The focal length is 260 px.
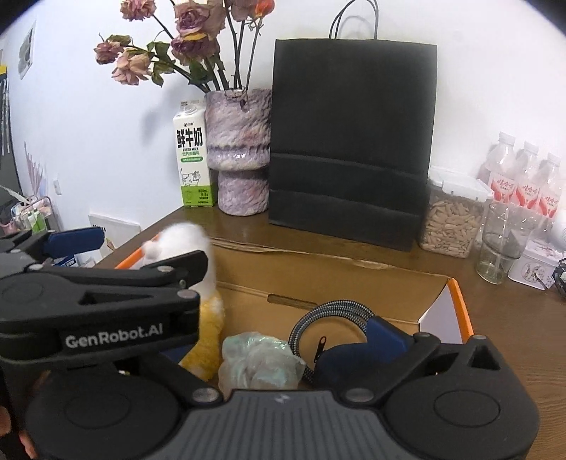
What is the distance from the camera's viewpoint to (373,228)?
406mm

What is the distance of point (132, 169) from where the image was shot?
72.2 cm

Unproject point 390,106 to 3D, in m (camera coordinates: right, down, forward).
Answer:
(0.149, -0.208, 0.305)

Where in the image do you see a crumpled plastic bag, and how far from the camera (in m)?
(258,360), 0.176 m

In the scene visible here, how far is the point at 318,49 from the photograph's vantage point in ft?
0.99

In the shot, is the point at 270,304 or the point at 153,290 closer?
the point at 153,290

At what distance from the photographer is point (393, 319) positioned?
0.27 m

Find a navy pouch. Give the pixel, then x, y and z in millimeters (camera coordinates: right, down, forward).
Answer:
(350,360), at (50, 80, 185)

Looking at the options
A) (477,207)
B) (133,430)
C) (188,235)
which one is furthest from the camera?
(477,207)

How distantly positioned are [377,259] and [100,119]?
0.96 metres

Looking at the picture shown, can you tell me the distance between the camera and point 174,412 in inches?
1.85

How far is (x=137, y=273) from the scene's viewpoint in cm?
9.6

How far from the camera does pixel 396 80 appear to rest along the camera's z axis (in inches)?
10.99

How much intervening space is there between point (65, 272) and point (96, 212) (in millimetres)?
1157

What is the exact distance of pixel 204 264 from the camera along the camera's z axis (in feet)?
0.47

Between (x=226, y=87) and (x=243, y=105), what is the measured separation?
49mm

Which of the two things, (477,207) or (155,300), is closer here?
(155,300)

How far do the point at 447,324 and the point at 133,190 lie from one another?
0.91 metres

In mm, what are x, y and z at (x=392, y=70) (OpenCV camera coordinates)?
(150, -255, 275)
